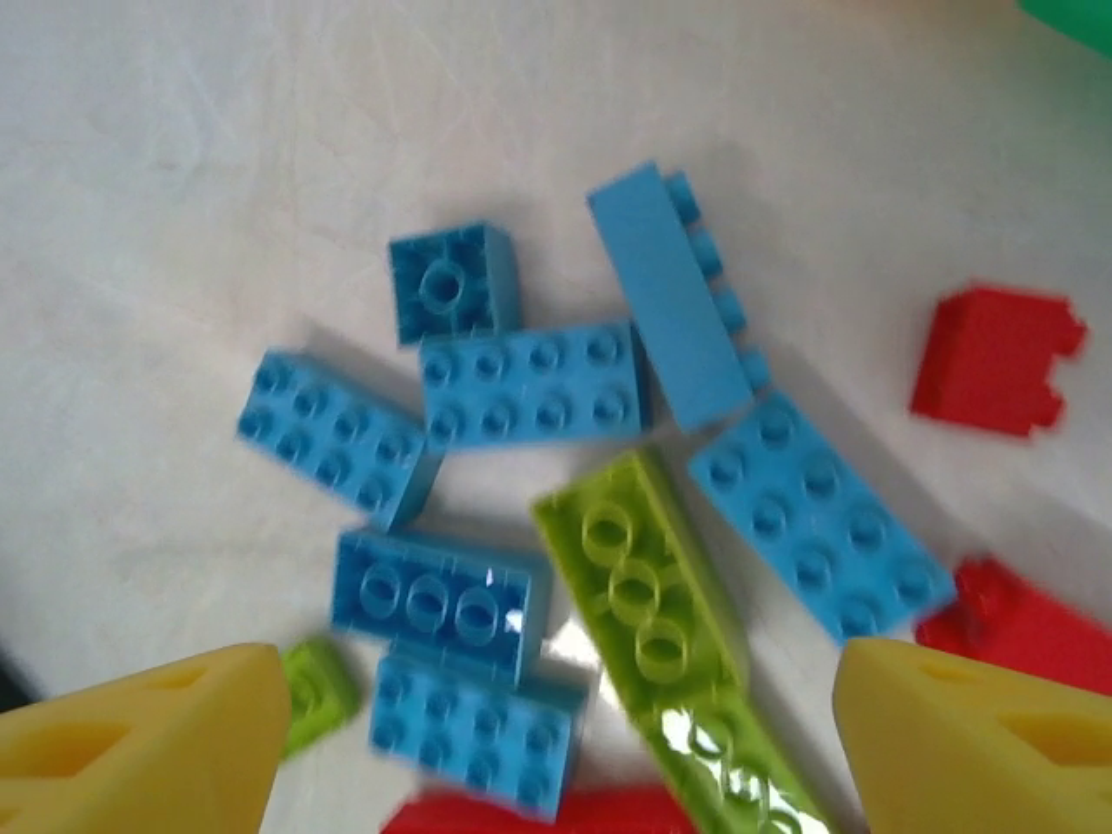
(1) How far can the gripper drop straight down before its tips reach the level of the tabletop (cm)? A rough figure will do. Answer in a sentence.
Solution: I'd estimate 11 centimetres.
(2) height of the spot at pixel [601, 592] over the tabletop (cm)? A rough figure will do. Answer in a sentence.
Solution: Its height is 3 centimetres.
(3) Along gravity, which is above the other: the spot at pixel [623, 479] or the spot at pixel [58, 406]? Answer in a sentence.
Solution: It's the spot at pixel [623, 479].
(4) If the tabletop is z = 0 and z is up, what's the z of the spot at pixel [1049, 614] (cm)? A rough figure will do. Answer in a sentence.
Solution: It's 3 centimetres up.
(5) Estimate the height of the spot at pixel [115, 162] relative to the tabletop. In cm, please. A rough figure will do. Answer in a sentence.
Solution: Its height is 0 centimetres.
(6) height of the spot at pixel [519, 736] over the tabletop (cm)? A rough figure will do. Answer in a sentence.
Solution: Its height is 2 centimetres.
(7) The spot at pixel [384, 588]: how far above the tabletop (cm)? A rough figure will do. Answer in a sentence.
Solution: It's 2 centimetres up.
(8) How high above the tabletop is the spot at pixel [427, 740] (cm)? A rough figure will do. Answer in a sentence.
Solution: It's 2 centimetres up.
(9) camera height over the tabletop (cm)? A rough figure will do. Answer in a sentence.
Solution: The camera is at 20 centimetres.
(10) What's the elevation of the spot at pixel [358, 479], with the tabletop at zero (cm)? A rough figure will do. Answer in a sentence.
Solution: It's 2 centimetres up.
